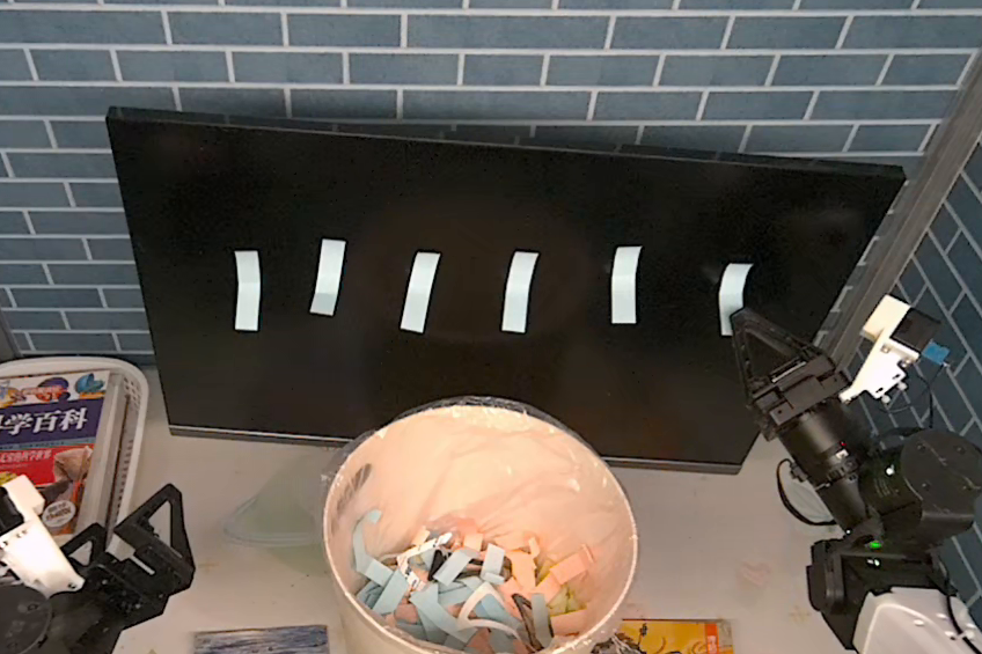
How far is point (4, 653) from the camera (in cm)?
49.2
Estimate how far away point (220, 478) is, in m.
1.097
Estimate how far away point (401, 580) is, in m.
0.865
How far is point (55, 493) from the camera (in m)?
0.938
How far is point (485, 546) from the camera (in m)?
0.912
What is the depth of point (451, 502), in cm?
87.1
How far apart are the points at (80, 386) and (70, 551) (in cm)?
40.3
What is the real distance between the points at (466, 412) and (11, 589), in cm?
41.9
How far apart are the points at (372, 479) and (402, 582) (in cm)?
12.9
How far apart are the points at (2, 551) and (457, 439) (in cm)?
39.7
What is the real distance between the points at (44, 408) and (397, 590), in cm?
49.4
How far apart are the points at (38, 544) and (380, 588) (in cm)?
36.1
